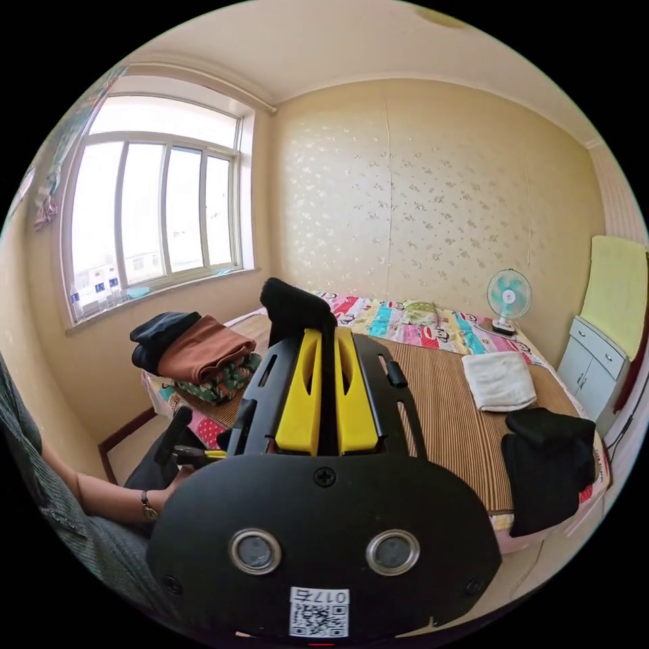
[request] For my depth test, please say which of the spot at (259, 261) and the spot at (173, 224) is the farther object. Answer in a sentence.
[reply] The spot at (259, 261) is the farther one.
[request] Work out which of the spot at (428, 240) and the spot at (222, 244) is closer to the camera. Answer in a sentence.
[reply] The spot at (428, 240) is the nearer one.
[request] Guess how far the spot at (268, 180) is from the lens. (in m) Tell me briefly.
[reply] Roughly 1.74 m.
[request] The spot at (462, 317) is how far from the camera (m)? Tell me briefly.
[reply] 1.39 m, roughly.
